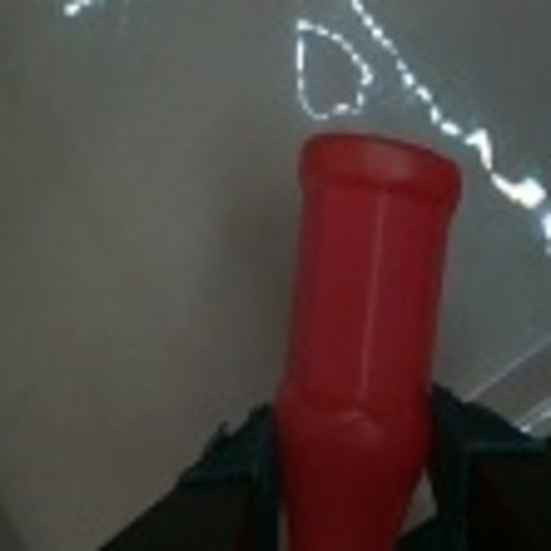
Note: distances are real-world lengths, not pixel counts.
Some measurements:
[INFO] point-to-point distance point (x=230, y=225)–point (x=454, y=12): 66 mm
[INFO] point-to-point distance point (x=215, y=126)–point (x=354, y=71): 35 mm
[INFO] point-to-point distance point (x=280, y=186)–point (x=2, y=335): 71 mm
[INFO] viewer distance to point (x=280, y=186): 188 mm
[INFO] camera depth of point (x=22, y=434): 187 mm
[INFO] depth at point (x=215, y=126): 189 mm
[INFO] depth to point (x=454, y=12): 188 mm
